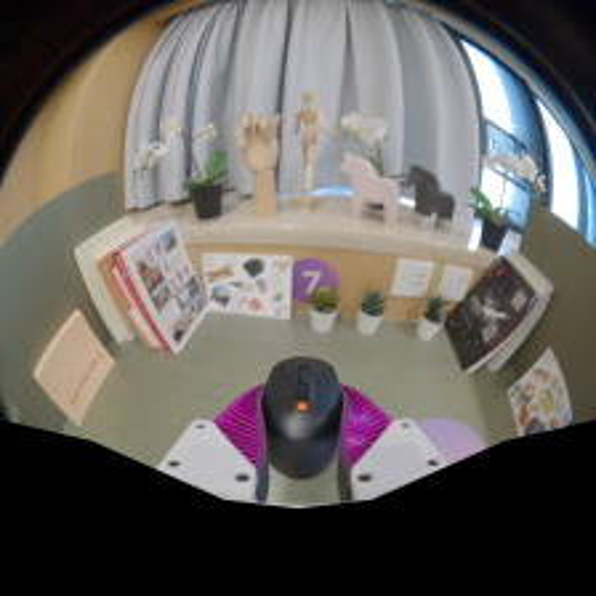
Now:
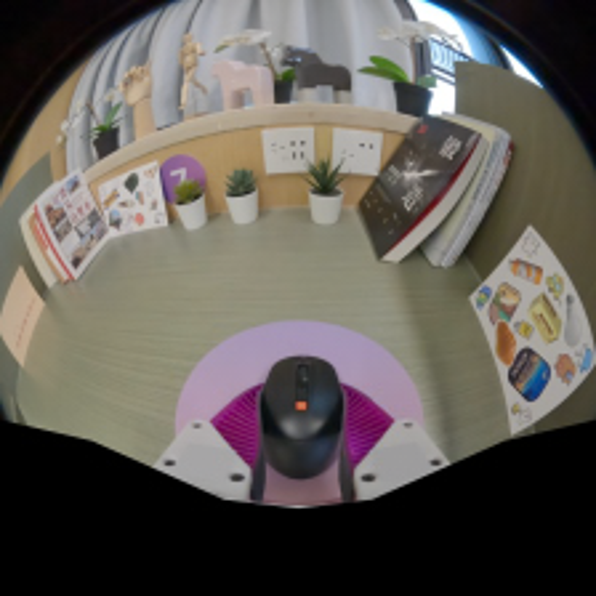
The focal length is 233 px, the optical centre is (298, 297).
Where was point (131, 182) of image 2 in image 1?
[254, 266]
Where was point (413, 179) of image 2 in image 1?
[491, 317]
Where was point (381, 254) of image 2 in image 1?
[464, 367]
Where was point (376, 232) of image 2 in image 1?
[460, 349]
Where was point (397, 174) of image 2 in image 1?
[479, 307]
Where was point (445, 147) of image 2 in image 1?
[516, 298]
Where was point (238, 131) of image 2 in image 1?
[378, 254]
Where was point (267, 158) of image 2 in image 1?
[395, 282]
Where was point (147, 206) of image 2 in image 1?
[269, 296]
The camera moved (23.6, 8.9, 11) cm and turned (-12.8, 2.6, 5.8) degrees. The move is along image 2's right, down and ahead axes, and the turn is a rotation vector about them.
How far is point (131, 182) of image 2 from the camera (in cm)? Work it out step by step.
Same point in image 1: (254, 266)
Lens distortion: too large to triangulate
Depth by eye: about 36.0 cm
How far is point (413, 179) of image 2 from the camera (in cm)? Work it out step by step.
Same point in image 1: (491, 317)
Lens distortion: too large to triangulate
Depth by eye: about 27.9 cm
